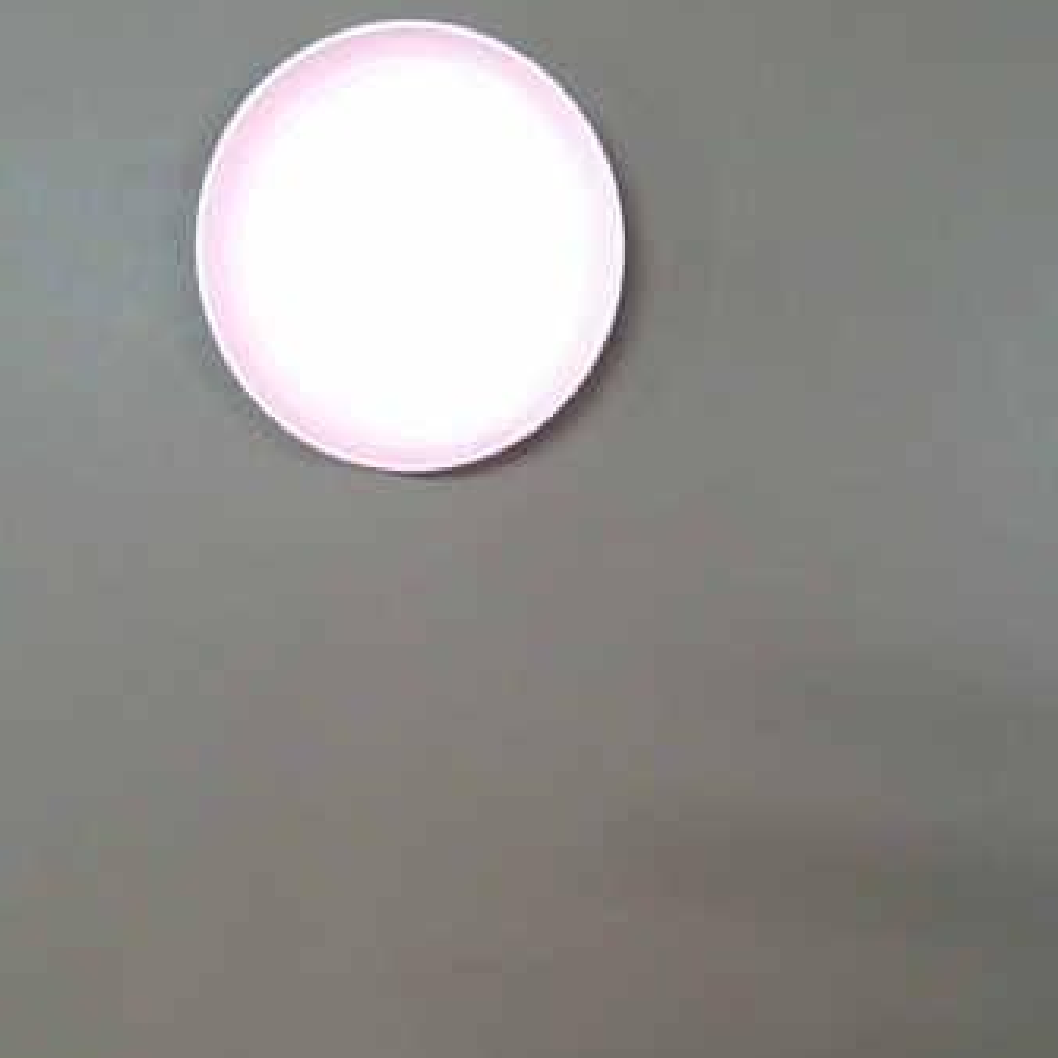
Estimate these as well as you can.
Estimate the pink plate's real width, not how big it looks in the image.
A: 132 mm B: 198 mm
=> B
distance camera the pink plate
A: 576 mm B: 186 mm C: 1014 mm D: 327 mm
=> A
